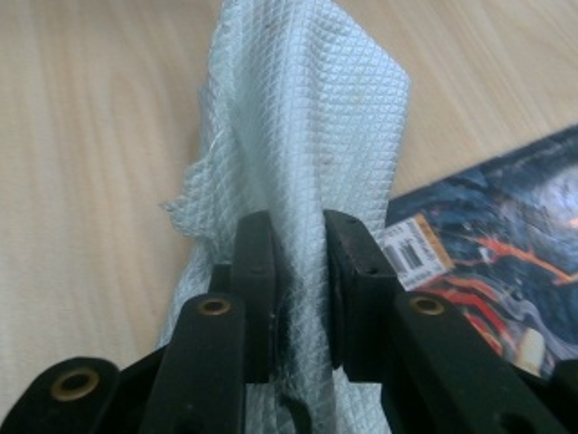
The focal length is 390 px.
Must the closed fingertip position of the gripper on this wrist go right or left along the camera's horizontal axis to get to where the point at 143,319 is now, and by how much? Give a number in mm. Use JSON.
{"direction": "left", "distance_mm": 42}

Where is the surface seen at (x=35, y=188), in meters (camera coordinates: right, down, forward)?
(-0.078, -0.009, 0.115)

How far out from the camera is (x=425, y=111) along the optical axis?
0.16 meters

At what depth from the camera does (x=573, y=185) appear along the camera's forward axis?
6.14 inches

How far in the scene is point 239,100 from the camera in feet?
0.34

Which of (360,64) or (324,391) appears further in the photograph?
(360,64)

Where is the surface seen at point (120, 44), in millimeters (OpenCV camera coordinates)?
(-62, -64, 140)

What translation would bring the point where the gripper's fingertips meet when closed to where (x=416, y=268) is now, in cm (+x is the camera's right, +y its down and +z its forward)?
(4.0, 1.0, 1.5)

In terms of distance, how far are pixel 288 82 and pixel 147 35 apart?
0.267ft

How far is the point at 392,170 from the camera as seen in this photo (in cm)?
12.1

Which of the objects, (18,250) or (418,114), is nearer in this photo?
(18,250)

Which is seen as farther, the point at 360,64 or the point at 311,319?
the point at 360,64

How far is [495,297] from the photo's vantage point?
0.13 metres

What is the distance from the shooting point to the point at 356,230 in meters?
0.09

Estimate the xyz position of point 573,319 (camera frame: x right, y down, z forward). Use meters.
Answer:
(0.092, 0.033, 0.134)

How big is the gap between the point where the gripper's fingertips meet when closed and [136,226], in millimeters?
48

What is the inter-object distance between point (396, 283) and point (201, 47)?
0.396 feet

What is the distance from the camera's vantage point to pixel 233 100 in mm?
104

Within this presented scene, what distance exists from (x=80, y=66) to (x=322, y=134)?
0.09 m

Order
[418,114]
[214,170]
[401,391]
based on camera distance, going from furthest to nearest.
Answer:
[418,114] → [214,170] → [401,391]

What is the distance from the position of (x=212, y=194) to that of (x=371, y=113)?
5.4cm

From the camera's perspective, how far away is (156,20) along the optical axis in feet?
0.48

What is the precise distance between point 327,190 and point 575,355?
0.316 ft

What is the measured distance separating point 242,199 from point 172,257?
0.03 metres

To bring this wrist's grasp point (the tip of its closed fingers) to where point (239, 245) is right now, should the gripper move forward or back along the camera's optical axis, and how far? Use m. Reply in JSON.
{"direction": "back", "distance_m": 0.032}

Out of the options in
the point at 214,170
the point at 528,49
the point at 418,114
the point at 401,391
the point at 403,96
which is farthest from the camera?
the point at 528,49

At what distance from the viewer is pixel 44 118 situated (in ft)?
0.40
